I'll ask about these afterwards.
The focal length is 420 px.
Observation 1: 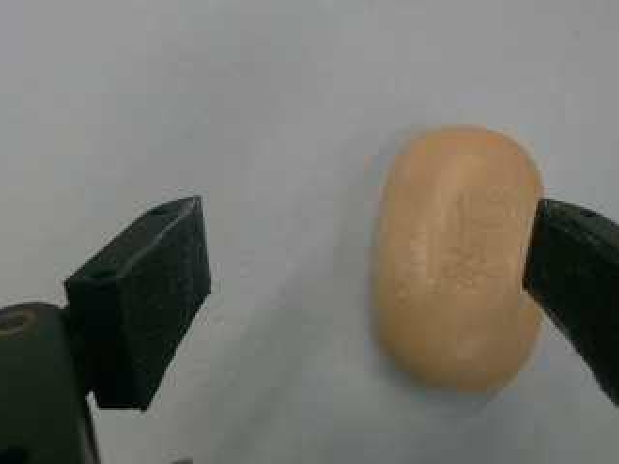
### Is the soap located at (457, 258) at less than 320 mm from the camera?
Yes.

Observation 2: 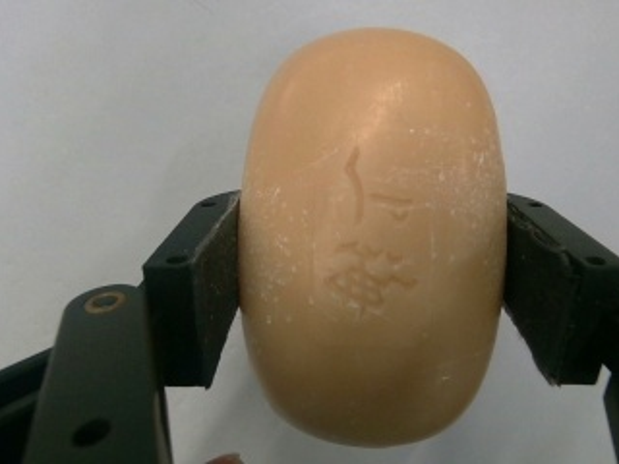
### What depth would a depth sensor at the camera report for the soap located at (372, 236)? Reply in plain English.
Looks like 72 mm.

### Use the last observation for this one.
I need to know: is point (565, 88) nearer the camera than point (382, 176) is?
No.

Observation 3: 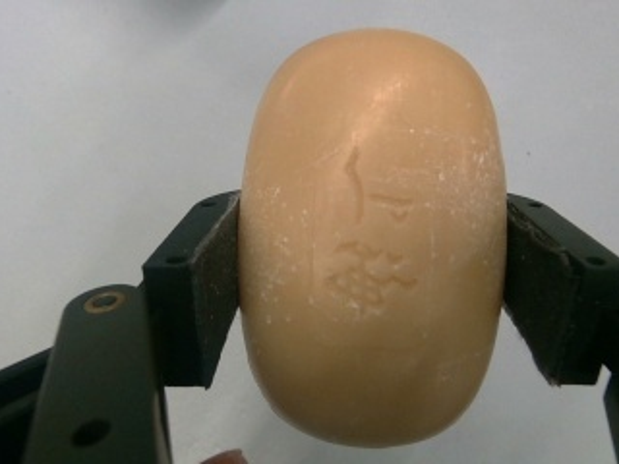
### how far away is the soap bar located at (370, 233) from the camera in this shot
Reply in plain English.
About 73 mm.

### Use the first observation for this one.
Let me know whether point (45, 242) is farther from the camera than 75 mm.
Yes.

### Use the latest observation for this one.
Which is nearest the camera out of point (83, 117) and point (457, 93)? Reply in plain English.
point (457, 93)

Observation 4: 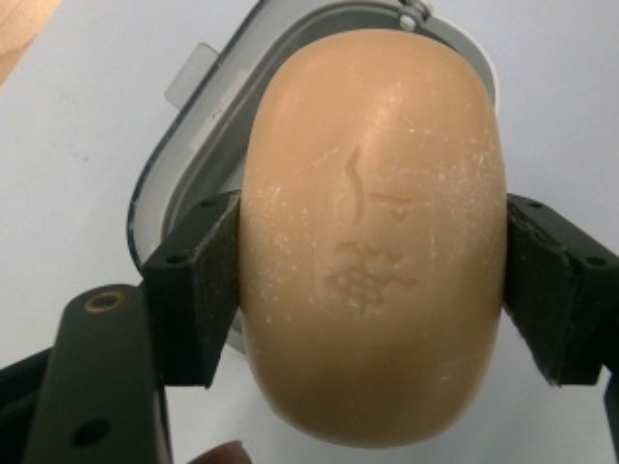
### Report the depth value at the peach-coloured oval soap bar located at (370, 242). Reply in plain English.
Roughly 73 mm.

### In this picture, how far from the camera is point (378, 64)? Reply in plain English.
Roughly 79 mm.

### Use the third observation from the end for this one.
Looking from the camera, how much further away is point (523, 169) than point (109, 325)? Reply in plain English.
It's 74 mm deeper.

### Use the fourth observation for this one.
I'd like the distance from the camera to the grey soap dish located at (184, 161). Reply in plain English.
I'd estimate 152 mm.

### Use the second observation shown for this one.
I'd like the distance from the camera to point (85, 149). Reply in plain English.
151 mm, roughly.

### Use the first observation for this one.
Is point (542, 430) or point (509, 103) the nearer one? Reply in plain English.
Point (542, 430).

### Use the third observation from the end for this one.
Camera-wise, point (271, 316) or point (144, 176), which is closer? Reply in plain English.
Point (271, 316).

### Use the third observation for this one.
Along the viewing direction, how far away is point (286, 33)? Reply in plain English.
I'd say 207 mm.

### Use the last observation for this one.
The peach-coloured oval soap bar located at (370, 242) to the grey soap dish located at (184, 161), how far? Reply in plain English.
That's roughly 100 mm.

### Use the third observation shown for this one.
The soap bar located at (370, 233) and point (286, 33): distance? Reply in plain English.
I get 167 mm.

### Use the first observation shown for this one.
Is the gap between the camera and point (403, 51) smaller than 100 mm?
No.

